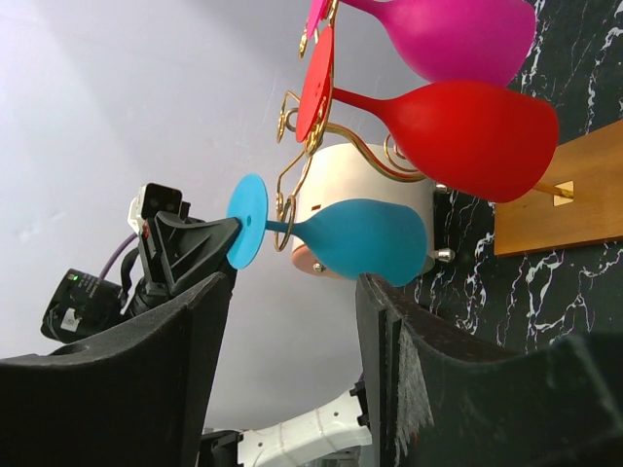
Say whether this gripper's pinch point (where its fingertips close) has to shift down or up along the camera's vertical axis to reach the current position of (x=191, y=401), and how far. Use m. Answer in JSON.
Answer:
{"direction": "down", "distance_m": 0.025}

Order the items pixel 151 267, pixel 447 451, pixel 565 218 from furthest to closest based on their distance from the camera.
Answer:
pixel 565 218
pixel 151 267
pixel 447 451

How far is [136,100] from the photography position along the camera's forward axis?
27.31 inches

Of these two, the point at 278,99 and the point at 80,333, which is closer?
the point at 80,333

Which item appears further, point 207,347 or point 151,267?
point 151,267

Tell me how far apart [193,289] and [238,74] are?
0.702 m

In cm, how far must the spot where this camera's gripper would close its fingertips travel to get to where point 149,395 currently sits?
8.2

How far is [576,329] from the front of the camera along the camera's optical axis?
407 mm

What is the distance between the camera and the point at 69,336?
0.362m

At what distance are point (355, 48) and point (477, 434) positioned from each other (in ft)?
2.726

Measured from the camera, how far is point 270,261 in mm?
794

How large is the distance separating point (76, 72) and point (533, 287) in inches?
31.34

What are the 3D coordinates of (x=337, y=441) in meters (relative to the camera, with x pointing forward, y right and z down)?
(0.525, 0.035, 0.282)

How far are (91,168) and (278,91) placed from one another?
0.379 m

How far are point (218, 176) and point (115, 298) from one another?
416 mm

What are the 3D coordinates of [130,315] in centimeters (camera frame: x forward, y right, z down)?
(37.6, -17.9, 7.8)

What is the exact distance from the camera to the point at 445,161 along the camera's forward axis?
0.270 m

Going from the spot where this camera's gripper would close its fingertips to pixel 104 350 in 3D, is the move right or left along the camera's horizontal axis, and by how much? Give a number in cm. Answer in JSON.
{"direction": "left", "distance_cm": 3.1}

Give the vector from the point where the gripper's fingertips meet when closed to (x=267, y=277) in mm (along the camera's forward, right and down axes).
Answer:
(649, -86, 68)

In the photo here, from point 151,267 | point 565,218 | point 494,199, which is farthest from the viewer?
point 565,218

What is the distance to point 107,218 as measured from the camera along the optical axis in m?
0.713

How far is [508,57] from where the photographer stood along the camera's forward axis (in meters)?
0.309

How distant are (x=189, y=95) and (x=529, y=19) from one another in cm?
58.3

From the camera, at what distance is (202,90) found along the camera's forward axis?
2.357 feet

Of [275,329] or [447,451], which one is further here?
[275,329]

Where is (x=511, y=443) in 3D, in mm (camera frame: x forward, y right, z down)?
(47, 25, 25)

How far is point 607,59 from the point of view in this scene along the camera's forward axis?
1.391 ft
